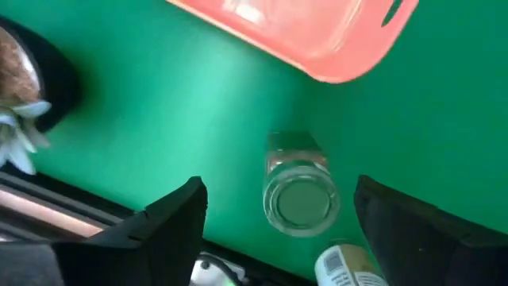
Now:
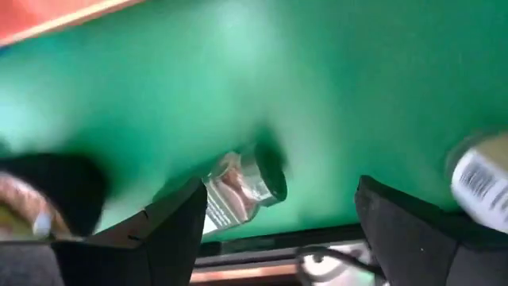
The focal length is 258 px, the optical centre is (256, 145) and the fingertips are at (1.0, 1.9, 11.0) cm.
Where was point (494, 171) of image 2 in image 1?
[343, 263]
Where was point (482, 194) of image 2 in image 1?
[331, 271]
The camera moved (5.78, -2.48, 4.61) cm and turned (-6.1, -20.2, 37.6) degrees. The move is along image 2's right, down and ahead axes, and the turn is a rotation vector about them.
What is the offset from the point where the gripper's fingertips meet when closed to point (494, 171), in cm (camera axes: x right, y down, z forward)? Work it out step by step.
In image 1: (343, 263)
Lens distortion: small
With the camera's turn undone = (343, 263) rotated by (6.1, 20.2, -37.6) degrees = (516, 132)
Shift in y = 132 - 171 = -39 px
Pixels from centre = 132 - 145 = -13 px
Depth = (focal length * move down - pixels from centre * move ahead) / shift = (258 * (-2.48) - (-13) * 4.61) / (-39) = (-639.84 - (-59.93)) / (-39) = -579.91 / (-39) = 14.9 cm
Right of the camera ~ 14.0 cm
Down from the camera ~ 1.6 cm
From the fingertips = (right, down, depth) - fingertips = (14.0, 1.6, 14.9) - (1.0, 1.9, 11.0) = (13.0, -0.3, 3.9) cm
Between the fingers? no
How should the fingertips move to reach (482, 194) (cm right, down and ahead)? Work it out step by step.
In image 1: (331, 271)
Lens distortion: small
With the camera's turn undone = (331, 271) rotated by (6.1, 20.2, -37.6) degrees = (506, 148)
Shift in y = 148 - 194 = -46 px
Pixels from centre = 148 - 145 = 3 px
Depth = (focal length * move down - pixels from centre * move ahead) / shift = (258 * (-2.48) - 3 * 4.61) / (-46) = (-639.84 - 13.83) / (-46) = -653.67 / (-46) = 14.2 cm
Right of the camera ~ 12.6 cm
Down from the camera ~ 2.7 cm
From the fingertips = (right, down, depth) - fingertips = (12.6, 2.7, 14.2) - (1.0, 1.9, 11.0) = (11.6, 0.8, 3.2) cm
Between the fingers? no
